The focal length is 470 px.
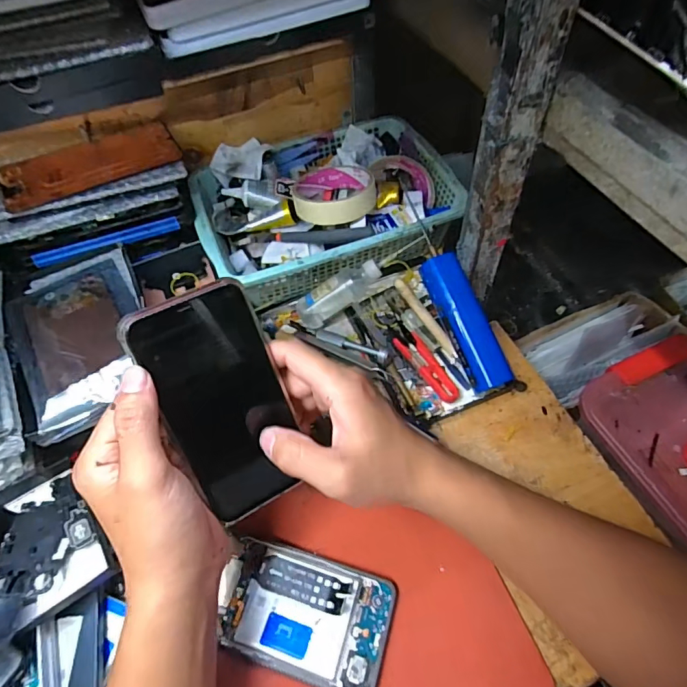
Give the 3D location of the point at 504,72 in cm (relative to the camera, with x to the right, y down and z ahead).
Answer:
(10.1, -17.0, 29.3)

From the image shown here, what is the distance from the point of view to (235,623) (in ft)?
1.10

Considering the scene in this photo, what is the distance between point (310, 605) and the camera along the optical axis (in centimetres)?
33.6

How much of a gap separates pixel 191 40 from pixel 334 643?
46.3cm

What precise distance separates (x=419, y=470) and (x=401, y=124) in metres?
0.43

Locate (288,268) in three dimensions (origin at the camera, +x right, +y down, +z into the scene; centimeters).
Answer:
(-5.3, -7.2, 44.7)

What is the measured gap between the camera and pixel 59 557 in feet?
1.10

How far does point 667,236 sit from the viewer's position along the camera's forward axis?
0.27 metres

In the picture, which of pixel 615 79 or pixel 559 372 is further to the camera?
pixel 559 372

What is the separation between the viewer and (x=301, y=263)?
445 mm

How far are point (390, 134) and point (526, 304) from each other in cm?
32.0

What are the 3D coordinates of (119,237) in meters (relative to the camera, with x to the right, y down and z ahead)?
(-0.220, -0.103, 0.457)

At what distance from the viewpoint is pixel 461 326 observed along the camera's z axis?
42.2 cm

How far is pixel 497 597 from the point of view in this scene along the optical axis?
34.0 cm

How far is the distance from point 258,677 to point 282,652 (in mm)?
22

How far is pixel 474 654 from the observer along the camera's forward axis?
324 mm

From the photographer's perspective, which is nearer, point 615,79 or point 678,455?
point 615,79

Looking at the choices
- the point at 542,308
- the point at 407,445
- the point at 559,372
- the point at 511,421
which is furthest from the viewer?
the point at 542,308

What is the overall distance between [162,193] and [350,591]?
1.265 ft

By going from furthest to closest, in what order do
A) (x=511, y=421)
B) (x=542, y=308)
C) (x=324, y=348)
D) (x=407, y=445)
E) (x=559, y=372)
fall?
(x=542, y=308), (x=559, y=372), (x=324, y=348), (x=511, y=421), (x=407, y=445)

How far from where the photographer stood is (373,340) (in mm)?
466

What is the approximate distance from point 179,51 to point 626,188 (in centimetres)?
34.3

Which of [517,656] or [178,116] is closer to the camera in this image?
[517,656]
